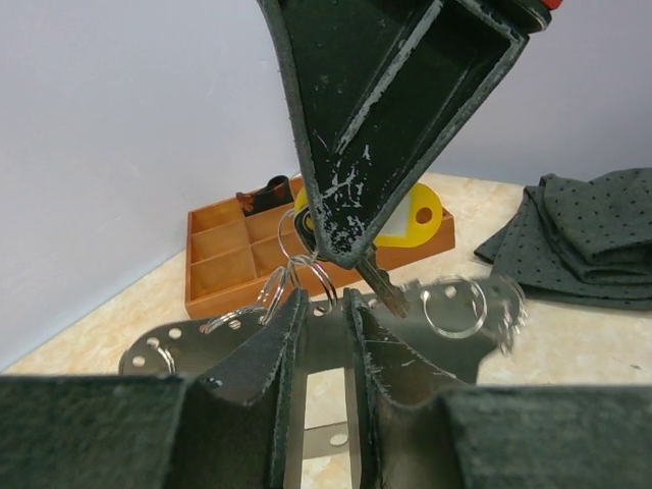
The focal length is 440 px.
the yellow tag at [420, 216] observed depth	0.145 m
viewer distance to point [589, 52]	0.565 m
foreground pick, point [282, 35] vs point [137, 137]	Point [282, 35]
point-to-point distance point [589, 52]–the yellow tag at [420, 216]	0.575 m
